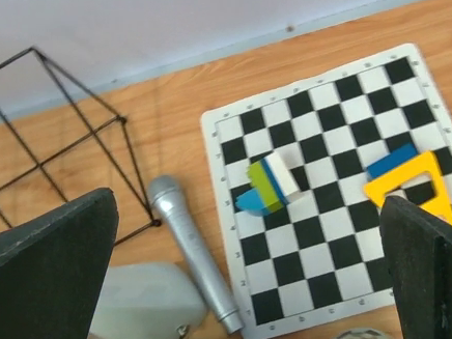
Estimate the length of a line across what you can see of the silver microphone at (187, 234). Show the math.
True span ≈ 22.6 cm
Edges: (156, 178), (240, 328)
Span in the image = sqrt((240 - 156)^2 + (328 - 178)^2) = 172 px
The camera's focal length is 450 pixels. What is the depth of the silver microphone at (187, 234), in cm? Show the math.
Depth = focal length * true span / span in the image = 450 * 22.6 / 172 = 59.1 cm
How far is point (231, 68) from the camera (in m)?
0.714
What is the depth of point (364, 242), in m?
0.552
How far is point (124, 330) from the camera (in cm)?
46.1
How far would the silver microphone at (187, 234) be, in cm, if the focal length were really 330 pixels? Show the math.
Depth = focal length * true span / span in the image = 330 * 22.6 / 172 = 43.4 cm
